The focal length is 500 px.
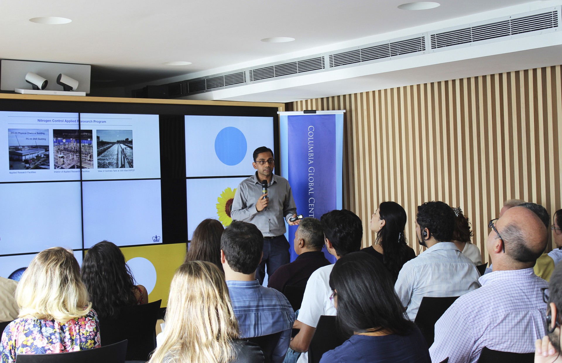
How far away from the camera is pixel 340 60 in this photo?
5219mm

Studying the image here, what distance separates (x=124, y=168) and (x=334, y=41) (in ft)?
9.05

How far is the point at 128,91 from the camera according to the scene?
25.7 feet

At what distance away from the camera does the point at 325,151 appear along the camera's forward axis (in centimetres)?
634

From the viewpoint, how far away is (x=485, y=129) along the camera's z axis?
5.17 metres

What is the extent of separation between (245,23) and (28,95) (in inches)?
100

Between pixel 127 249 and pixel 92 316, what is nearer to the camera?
pixel 92 316

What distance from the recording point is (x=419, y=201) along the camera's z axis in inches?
227

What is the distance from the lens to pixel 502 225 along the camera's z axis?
208cm

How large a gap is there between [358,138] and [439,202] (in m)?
3.38

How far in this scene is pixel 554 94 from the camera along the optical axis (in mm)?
4668

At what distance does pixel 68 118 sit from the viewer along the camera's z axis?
18.1ft

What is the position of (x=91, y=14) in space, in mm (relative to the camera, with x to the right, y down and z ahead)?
(-1496, -1321, 3953)

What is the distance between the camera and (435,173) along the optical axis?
5613 millimetres

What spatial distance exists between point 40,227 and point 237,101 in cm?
275

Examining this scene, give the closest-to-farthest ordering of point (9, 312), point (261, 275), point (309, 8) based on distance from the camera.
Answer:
point (9, 312) → point (309, 8) → point (261, 275)

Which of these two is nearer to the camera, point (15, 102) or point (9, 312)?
point (9, 312)

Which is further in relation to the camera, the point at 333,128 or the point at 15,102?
the point at 333,128

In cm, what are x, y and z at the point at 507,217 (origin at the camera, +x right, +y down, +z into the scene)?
(95, 15, 209)

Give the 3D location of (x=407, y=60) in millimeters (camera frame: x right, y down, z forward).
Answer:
(1190, -1136, 4699)

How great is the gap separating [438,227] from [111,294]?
1901mm

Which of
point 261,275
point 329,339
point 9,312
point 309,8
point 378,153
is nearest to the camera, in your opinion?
point 329,339

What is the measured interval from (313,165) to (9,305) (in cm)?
406
